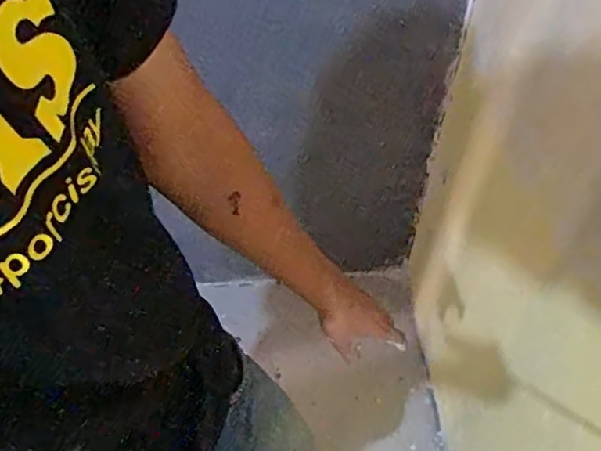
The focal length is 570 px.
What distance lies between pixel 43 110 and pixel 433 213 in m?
1.295

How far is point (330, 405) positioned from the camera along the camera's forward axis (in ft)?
4.807

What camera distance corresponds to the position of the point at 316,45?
1.247 metres

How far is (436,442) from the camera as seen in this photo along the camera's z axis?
135.6 cm

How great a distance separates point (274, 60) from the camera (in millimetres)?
1292

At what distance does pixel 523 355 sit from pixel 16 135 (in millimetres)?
847

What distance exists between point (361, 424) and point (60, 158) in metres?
1.331

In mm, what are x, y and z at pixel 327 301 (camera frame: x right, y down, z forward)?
(31, 84, 606)

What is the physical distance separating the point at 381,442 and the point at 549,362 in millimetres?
721

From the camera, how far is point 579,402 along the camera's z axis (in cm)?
70.6

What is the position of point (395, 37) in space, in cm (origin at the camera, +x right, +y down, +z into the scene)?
(19.2, -36.3, 117.5)

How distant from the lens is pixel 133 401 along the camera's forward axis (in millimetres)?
459

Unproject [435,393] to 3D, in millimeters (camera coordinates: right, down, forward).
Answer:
(354, 439, 1426)

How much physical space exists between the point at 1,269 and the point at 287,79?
111.6 cm

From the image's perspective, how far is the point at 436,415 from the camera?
1397mm

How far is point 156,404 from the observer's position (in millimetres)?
466

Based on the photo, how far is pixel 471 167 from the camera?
4.016ft
